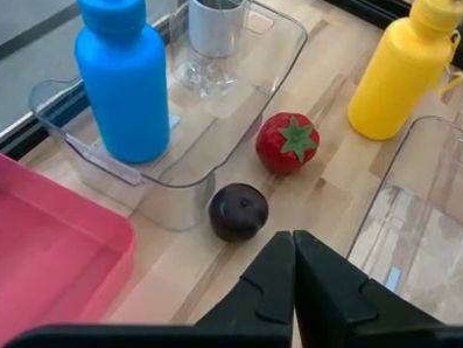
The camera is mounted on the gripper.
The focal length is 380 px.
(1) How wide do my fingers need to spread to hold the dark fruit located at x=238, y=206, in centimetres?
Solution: About 5.4 centimetres.
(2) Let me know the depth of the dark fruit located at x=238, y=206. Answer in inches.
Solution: About 13.7 inches.
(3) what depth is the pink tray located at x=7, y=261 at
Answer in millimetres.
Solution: About 337 millimetres.
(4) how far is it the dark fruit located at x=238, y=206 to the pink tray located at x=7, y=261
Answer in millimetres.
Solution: About 213 millimetres.
